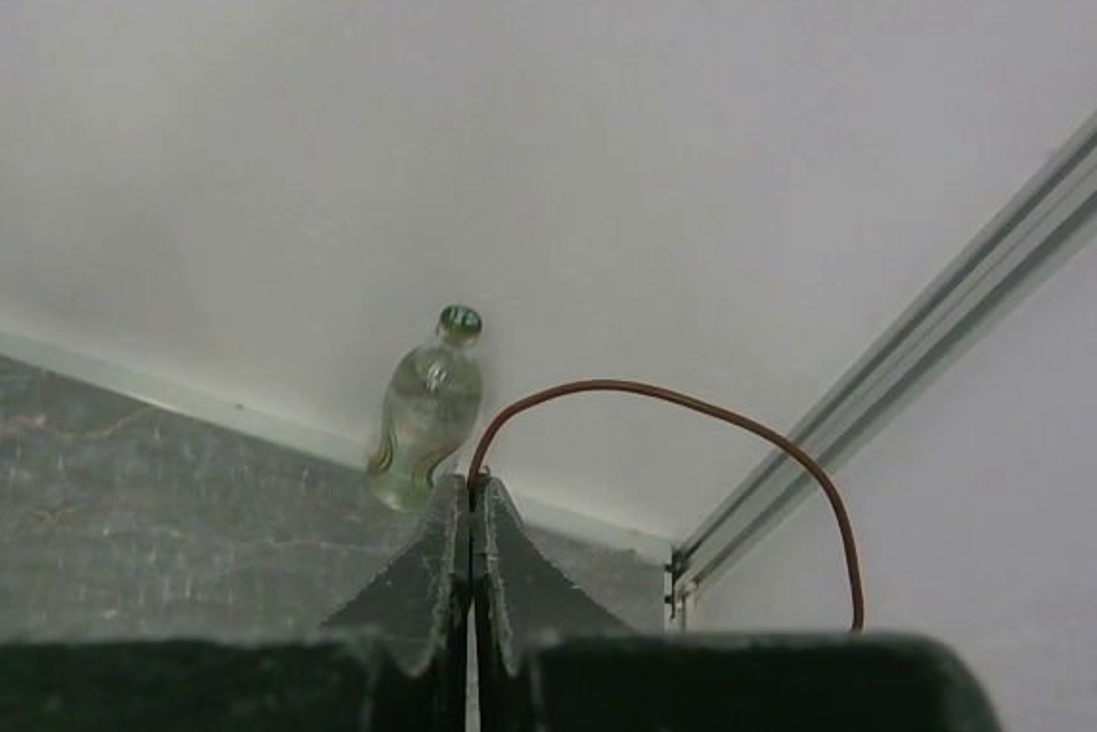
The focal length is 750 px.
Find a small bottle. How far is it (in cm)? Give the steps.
Position in the image: (431, 405)
Opposite edges: (385, 396), (476, 420)
Span in pixels = √((476 − 385)² + (420 − 396)²) = 94 px
Actual span ≈ 6.5 cm
Distance = focal length × actual span ÷ span in pixels = 750 × 6.5 ÷ 94 = 51.9 cm
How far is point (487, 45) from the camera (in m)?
0.38
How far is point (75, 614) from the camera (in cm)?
45.5
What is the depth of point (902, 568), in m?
0.41
